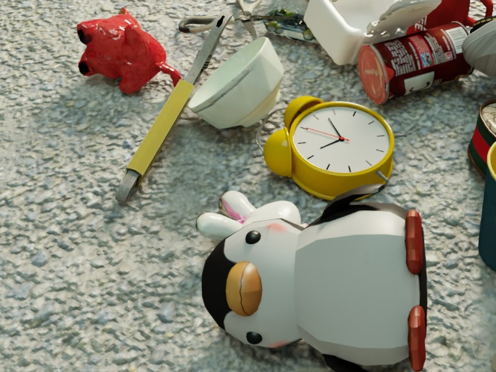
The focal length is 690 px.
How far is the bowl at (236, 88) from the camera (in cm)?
76.1
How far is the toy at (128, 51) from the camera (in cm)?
83.0
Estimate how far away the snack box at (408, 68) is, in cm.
80.6
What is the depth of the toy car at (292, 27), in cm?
89.3
